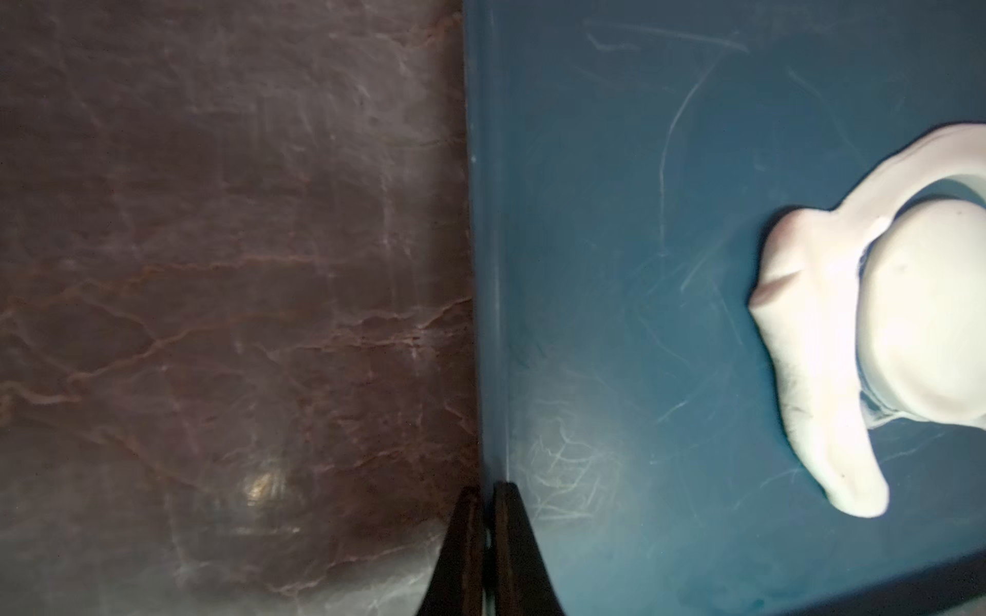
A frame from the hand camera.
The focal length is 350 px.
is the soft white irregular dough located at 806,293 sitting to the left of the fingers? No
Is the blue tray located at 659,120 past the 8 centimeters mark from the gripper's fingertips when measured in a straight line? Yes
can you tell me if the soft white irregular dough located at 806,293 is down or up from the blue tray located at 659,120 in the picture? Down
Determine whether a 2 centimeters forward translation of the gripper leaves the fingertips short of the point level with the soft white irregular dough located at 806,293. Yes
